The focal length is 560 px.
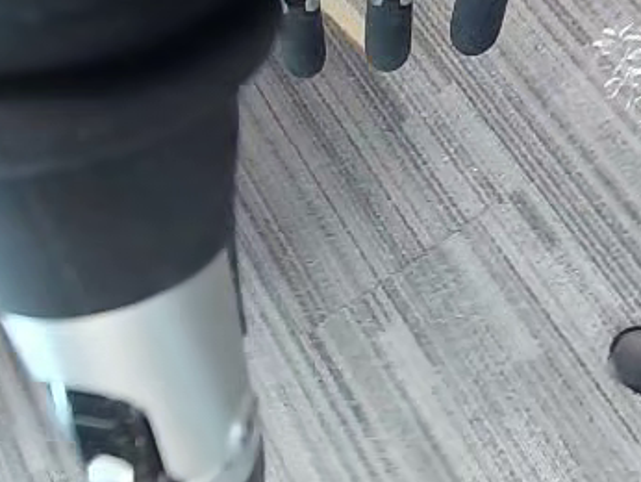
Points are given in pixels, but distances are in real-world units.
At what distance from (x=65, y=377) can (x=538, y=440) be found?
1.951 feet

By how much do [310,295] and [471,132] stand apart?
0.858 ft

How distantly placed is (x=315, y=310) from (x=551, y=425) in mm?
271

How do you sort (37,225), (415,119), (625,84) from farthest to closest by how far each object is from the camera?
1. (415,119)
2. (625,84)
3. (37,225)

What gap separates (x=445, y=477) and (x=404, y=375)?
0.355 ft

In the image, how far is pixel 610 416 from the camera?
0.545m

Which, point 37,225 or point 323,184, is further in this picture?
point 323,184

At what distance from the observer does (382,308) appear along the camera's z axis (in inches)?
24.97

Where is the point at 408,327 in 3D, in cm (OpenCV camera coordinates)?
(9.5, 9.3, 62.3)

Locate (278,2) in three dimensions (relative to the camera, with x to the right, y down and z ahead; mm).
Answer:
(-4, -24, 56)

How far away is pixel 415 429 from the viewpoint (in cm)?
62.1

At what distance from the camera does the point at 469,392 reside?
0.597 m

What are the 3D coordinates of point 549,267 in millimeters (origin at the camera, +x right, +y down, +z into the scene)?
(228, 26, 565)

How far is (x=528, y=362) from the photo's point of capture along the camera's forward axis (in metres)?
0.574

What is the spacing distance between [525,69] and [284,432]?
0.489m

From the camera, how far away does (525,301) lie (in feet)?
1.884

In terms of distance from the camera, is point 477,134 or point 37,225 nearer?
point 37,225

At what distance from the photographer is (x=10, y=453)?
2.843 feet

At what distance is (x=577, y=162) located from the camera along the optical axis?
55.4cm

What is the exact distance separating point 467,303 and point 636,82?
27.3 cm

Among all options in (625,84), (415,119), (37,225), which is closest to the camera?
(37,225)

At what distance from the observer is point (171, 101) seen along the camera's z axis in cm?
4.8
